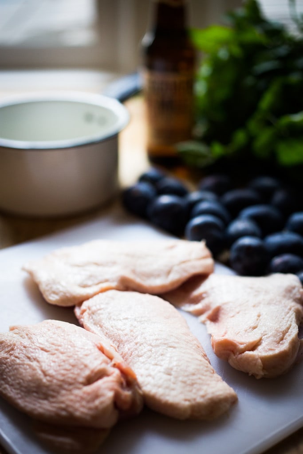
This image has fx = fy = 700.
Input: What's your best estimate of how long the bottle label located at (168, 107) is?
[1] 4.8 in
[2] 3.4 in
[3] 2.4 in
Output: 2
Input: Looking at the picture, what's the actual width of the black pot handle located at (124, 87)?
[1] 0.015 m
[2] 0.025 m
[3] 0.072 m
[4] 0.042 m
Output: 2
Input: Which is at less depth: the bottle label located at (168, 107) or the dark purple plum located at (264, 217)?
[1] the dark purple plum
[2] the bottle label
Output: 1
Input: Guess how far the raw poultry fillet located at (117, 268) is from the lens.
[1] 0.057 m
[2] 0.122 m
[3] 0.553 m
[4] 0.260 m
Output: 3
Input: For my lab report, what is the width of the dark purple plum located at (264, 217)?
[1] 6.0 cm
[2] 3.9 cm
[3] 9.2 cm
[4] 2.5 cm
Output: 2
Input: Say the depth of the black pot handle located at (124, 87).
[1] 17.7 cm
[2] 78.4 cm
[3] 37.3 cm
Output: 2
